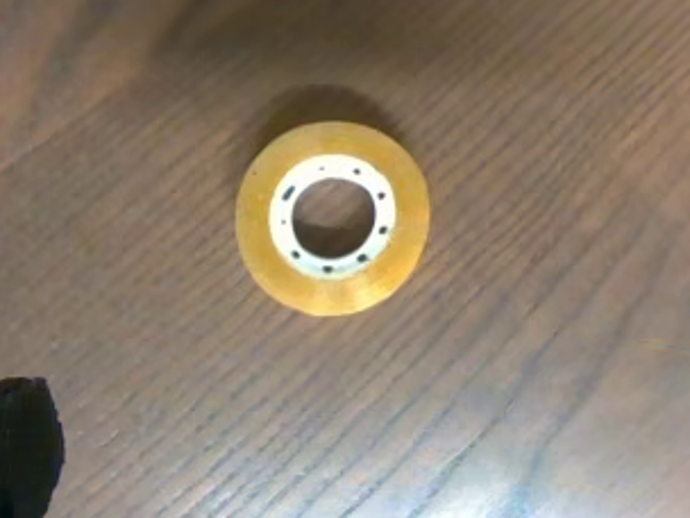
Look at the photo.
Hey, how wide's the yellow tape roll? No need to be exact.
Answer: I'd say 0.05m.
